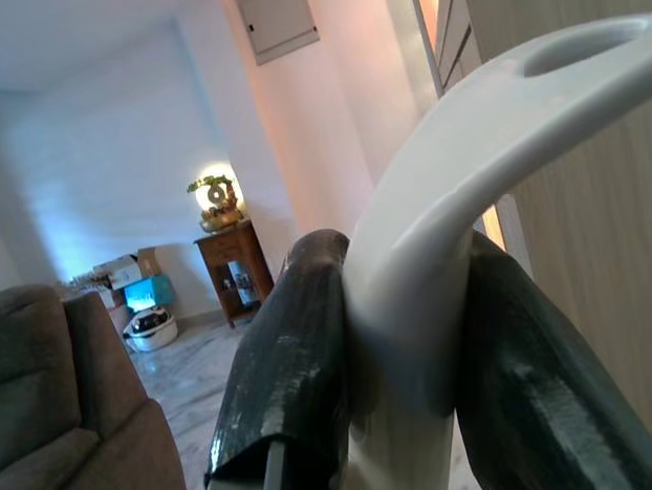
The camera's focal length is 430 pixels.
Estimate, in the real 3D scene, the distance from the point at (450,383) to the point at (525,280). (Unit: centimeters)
I'd say 2.2 centimeters.
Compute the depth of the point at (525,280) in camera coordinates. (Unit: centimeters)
It's about 7.2 centimeters away.
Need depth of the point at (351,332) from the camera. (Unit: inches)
2.6 inches from the camera.
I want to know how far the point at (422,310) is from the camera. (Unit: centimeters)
6.2 centimeters.
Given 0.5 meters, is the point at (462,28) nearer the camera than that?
no
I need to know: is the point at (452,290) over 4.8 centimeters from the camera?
yes
